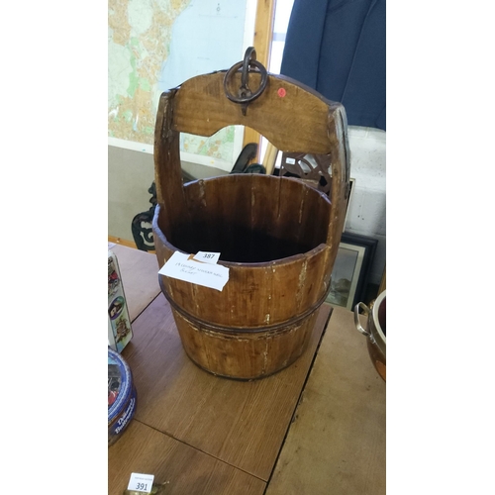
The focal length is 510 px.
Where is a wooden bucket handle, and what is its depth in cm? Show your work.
Pixel: (263, 116)
Edges: (156, 120), (346, 146)
Span in the image = √((346 - 156)² + (146 - 120)²) = 192 px
Real span ≈ 32.4 cm
Depth = focal length · real span / span in the image = 510 · 32.4 / 192 = 86.1 cm
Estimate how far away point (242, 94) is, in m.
0.846
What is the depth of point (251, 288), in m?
0.815
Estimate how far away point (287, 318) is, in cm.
88.8
